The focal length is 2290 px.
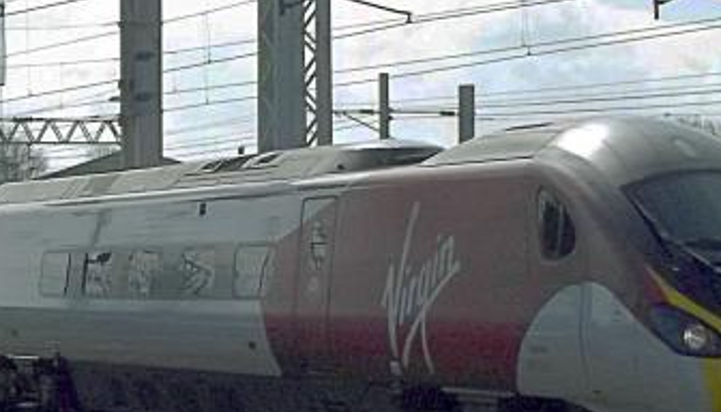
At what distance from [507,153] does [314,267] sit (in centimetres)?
284

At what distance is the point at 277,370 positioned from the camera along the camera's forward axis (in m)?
21.2

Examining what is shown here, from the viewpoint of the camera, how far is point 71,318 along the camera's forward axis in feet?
83.3

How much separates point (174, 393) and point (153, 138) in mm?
18913

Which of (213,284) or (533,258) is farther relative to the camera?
(213,284)

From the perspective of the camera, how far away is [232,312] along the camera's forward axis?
2187 cm

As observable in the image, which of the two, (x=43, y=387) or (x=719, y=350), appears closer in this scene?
(x=719, y=350)

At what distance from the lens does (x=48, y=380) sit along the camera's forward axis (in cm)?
2676

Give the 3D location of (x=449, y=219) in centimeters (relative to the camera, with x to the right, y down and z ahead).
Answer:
(71, 11, 1852)

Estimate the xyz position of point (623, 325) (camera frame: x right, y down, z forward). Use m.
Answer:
(1.86, 0.85, 16.39)

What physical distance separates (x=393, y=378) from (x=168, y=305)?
459cm

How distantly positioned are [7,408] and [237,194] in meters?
8.91

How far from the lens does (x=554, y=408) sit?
57.1ft

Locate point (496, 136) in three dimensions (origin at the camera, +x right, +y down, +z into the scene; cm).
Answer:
(112, -57, 1896)

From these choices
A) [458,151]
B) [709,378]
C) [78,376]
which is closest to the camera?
[709,378]

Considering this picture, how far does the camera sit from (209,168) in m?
23.6

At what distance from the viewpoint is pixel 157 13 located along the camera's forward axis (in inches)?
1614

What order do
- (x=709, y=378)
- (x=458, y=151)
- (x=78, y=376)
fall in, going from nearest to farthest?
(x=709, y=378) < (x=458, y=151) < (x=78, y=376)

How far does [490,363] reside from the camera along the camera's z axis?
58.0ft

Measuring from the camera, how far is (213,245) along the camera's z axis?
73.8 feet

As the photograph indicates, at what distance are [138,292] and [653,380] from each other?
8.92m

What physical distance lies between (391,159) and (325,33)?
607 inches
